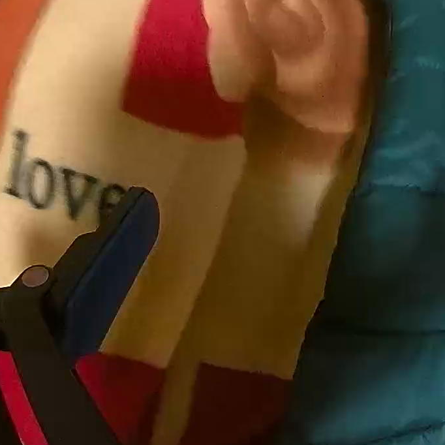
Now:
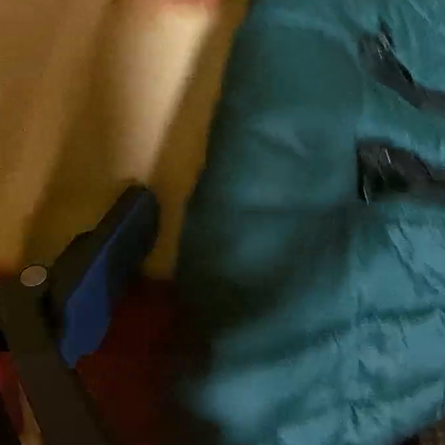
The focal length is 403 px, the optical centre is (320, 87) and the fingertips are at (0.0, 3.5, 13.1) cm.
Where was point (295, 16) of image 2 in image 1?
[398, 177]
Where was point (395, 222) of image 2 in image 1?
out of view
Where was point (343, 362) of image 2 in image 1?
out of view
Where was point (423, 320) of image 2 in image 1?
out of view
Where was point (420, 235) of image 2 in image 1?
out of view
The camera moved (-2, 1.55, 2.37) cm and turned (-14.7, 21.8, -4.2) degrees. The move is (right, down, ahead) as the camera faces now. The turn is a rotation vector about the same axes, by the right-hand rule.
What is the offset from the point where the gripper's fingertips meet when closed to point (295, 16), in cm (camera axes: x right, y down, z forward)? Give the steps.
Match in image 1: (398, 177)
Lens distortion: small
Without the rotation = (398, 177) rotated by (14.7, -21.8, 4.2) degrees = (239, 71)
Parallax in x = 239 - 295 = -56 px
Pixels from centre = 239 - 320 = -81 px
Depth = (focal length * move right - pixels from centre * move ahead) / parallax = (403 * (-2) - (-81) * 2.37) / (-56) = (-806 - (-191.97)) / (-56) = -614.03 / (-56) = 11.0 cm
Right of the camera = (x - centre x) * depth / focal length = (295 - 320) * 11.0 / 403 = -0.7 cm
Down from the camera = (y - centre y) * depth / focal length = (16 - 87) * 11.0 / 403 = -1.9 cm
From the fingertips = (right, down, depth) - fingertips = (-0.7, -1.9, 11.0) - (0.0, 3.5, 13.1) = (-0.7, -5.4, -2.1) cm
Would closing now pinch that exact spot? no
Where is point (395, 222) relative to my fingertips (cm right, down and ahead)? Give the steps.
Match in image 1: out of view, so can't triangulate
Estimated depth: about 13.2 cm
Right of the camera: about 2.6 cm
Down from the camera: about 4.7 cm
From the fingertips = (right, down, depth) - fingertips = (2.6, 4.7, 13.2) - (0.0, 3.5, 13.1) = (2.6, 1.2, 0.1) cm
Would closing now pinch that exact spot? maybe
